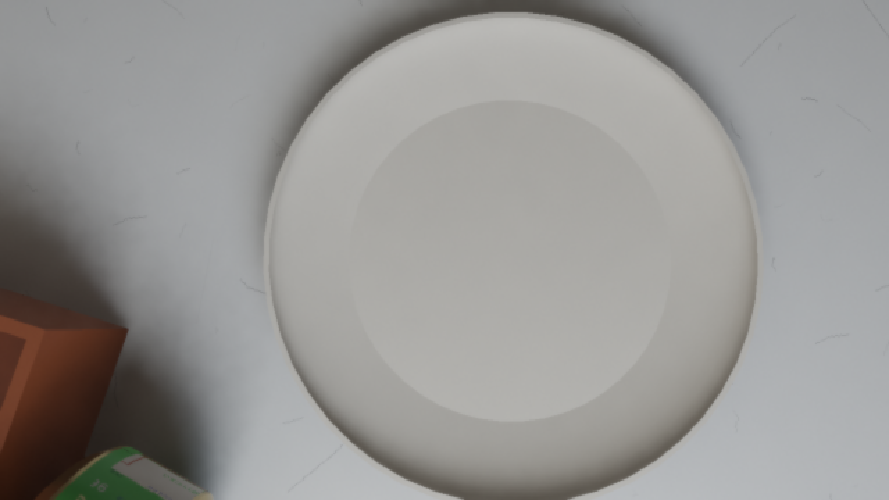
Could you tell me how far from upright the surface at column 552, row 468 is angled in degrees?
Around 65°.

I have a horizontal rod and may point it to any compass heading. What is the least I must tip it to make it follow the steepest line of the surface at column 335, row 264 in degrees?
Around 17°.

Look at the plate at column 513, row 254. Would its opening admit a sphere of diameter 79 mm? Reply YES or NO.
YES.

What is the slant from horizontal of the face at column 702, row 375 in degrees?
Around 31°.

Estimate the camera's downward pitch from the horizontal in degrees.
Around 85°.

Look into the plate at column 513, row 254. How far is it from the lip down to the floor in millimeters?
Around 13 mm.

